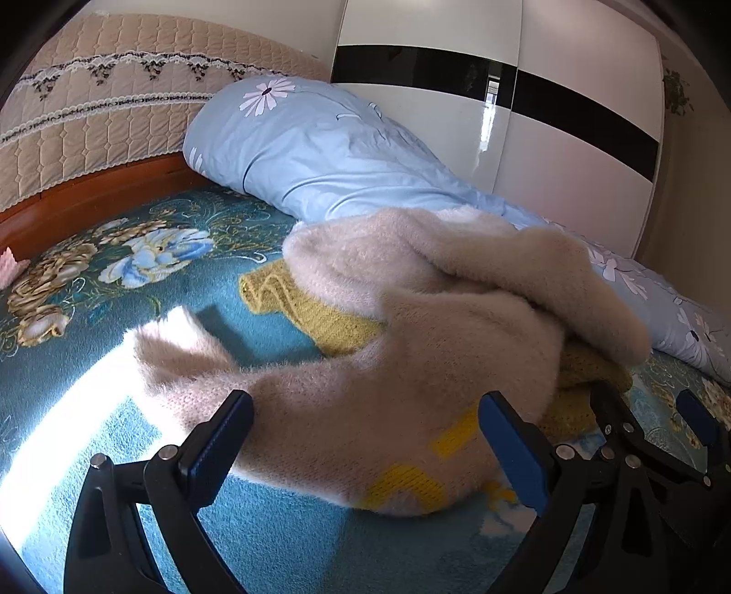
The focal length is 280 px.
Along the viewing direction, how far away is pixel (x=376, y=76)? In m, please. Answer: 1.192 m
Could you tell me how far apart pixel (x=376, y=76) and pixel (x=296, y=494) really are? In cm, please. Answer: 182.5 cm
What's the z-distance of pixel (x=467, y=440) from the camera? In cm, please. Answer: 14.1 cm
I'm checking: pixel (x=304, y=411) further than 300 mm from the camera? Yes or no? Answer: no
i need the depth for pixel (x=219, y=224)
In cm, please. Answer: 45.3 cm
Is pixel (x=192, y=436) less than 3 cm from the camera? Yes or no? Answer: no
